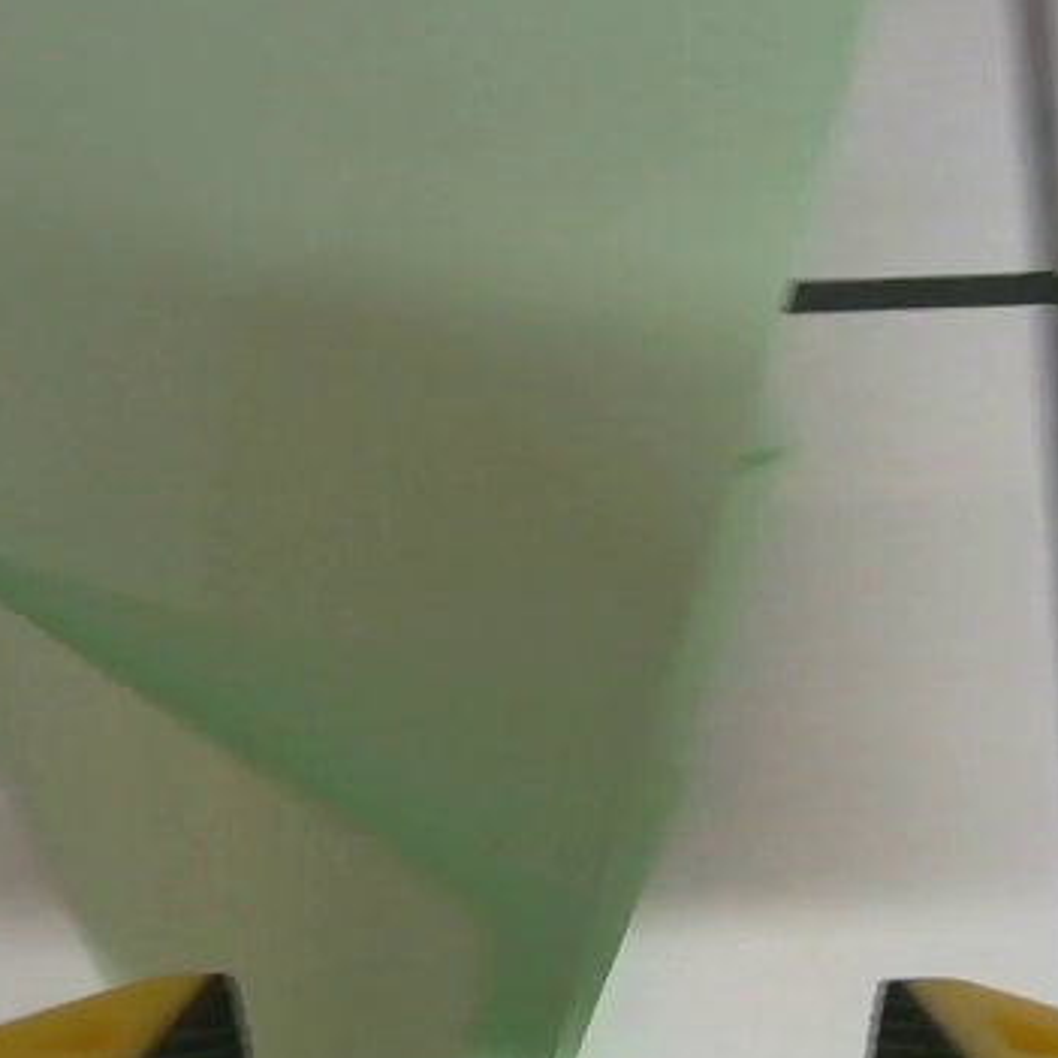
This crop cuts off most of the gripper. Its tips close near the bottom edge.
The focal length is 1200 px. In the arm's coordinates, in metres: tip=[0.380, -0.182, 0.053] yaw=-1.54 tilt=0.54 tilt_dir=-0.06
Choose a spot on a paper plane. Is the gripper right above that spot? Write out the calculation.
Paper plane: at (396, 471)
Spot straight below the gripper: (535, 927)
Error right in the image ≈ -0.016 m
Error up in the image ≈ 0.053 m
Image right, in the arm's axes = (cos(yaw), sin(yaw)) = (cos(-1.54), sin(-1.54)) = (0.031, -1.000)
Image up, in the arm's axes = (-sin(yaw), cos(yaw)) = (1.000, 0.031)
Move = error right · image right + error up · image up = -0.016 · (0.031, -1.000) + 0.053 · (1.000, 0.031) = (0.053, 0.018) m
Target = tip + move = (0.380, -0.182) + (0.053, 0.018) = (0.433, -0.164) m
Length of the move = √(0.053² + 0.018²) = 0.056 m
Lined up (within 0.02 m)? 0.056 ≥ 0.02, so no
